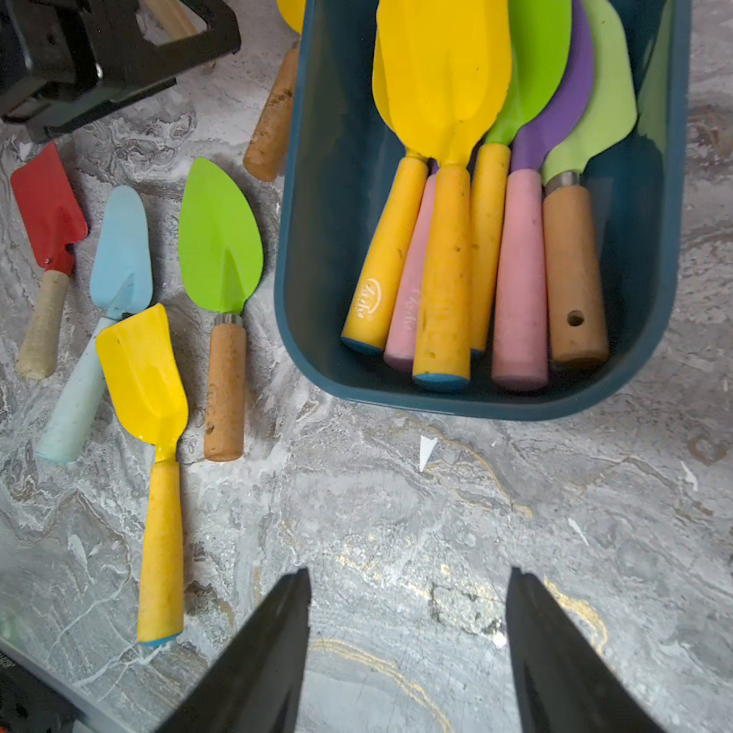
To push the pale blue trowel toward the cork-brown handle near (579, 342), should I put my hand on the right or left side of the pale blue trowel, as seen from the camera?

left

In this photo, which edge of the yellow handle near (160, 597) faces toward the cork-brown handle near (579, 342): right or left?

right

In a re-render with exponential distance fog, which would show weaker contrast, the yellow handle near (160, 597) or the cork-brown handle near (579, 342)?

the yellow handle

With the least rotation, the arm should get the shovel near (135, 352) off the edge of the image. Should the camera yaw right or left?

right

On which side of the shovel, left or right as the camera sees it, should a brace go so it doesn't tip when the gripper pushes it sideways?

left

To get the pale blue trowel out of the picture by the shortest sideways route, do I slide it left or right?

left

